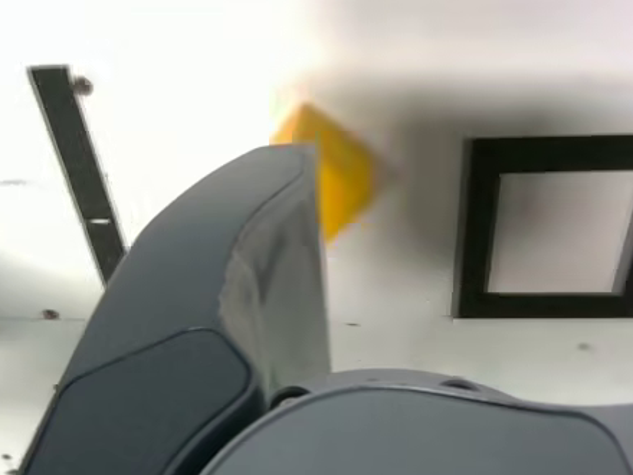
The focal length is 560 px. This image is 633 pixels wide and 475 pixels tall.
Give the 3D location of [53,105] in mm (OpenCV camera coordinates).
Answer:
(-119, -60, 249)

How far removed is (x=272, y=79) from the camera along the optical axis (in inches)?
9.23

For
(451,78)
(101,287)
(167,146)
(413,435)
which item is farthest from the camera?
(101,287)

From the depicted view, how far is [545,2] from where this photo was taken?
208 millimetres

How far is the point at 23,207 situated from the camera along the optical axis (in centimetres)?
28.4

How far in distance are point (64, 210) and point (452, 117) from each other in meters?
0.196

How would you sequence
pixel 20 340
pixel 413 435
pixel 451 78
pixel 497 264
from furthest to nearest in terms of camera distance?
pixel 20 340 > pixel 497 264 > pixel 451 78 > pixel 413 435

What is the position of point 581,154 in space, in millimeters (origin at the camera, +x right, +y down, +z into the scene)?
(116, -36, 244)

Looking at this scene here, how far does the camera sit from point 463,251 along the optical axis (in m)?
0.279

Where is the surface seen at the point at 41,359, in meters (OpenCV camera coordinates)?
(-0.171, 0.075, 0.351)

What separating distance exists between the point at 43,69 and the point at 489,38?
0.190m

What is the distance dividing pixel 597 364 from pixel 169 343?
303mm

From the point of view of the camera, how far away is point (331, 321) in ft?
1.028

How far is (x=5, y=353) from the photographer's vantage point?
13.81 inches

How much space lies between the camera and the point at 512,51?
8.66 inches

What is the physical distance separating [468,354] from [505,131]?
13.7 cm

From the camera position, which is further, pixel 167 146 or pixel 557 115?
pixel 167 146

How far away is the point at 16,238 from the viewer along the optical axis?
0.296m

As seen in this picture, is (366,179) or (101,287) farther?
(101,287)

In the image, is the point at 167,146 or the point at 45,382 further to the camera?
the point at 45,382

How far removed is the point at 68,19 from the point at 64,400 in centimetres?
20.4

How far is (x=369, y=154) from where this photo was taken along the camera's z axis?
0.826 ft

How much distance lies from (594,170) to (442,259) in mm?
81
